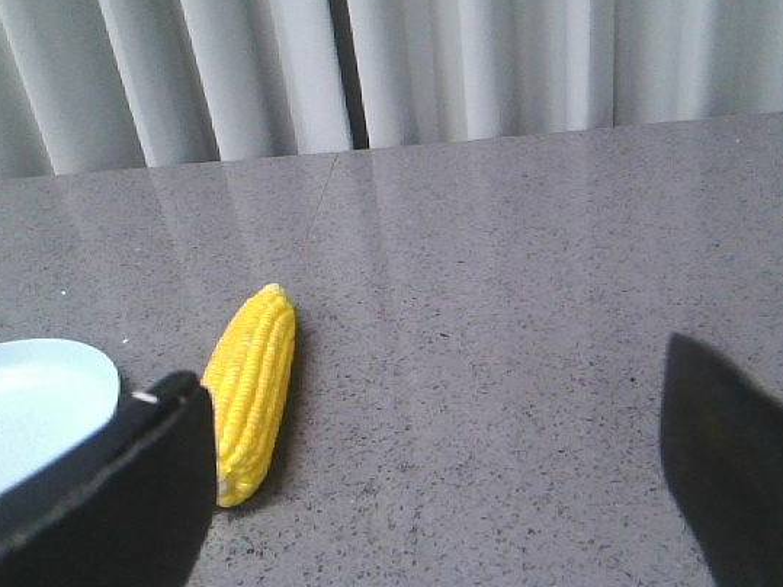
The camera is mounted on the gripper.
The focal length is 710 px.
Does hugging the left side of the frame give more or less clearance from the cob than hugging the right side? less
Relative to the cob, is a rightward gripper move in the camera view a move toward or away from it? away from
